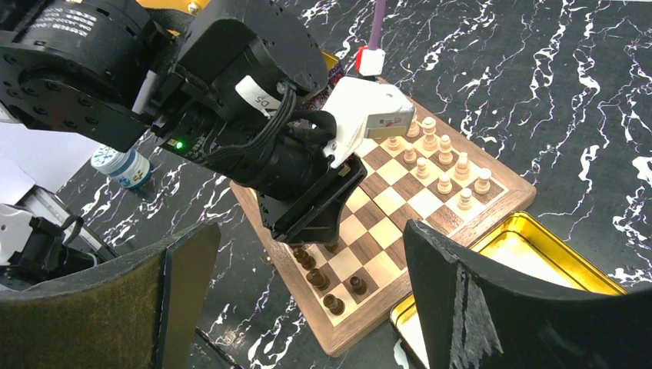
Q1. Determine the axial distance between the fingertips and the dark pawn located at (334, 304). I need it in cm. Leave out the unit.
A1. 4

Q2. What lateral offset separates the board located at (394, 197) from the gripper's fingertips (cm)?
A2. right: 9

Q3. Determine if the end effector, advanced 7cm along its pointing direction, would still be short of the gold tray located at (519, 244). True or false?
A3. true

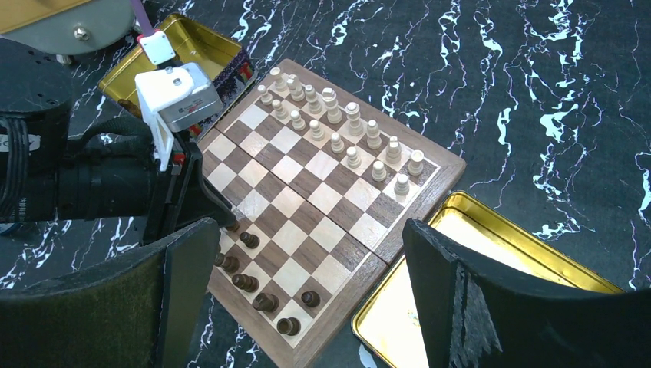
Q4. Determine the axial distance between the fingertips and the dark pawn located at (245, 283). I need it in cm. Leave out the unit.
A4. 6

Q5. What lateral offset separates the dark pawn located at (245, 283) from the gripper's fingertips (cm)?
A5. left: 7

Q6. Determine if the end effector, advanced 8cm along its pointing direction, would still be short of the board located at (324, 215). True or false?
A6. true

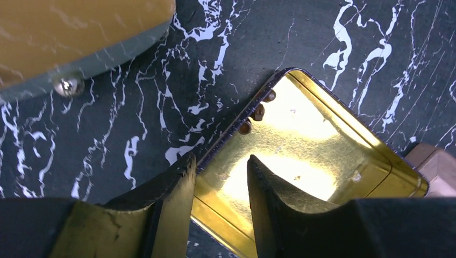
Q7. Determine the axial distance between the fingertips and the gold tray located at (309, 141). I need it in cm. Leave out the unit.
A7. 7

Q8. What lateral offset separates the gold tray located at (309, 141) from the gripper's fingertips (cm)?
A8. right: 9

